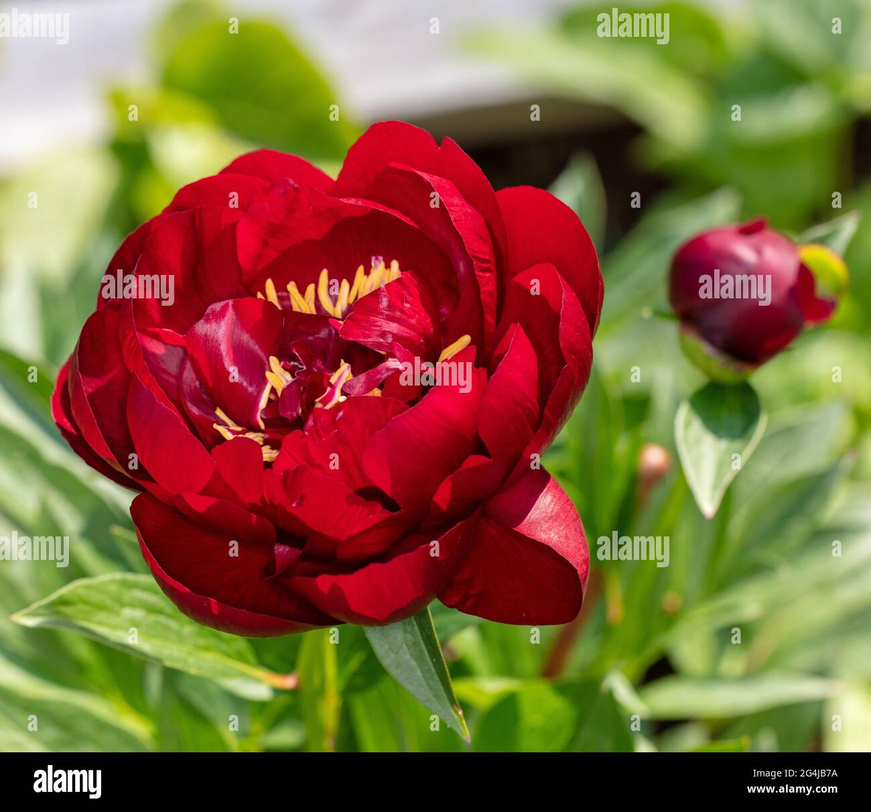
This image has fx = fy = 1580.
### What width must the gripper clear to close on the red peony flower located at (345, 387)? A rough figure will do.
About 12cm.

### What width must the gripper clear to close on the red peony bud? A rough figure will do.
About 3cm.

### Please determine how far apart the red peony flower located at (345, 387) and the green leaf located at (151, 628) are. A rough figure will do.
About 8cm.

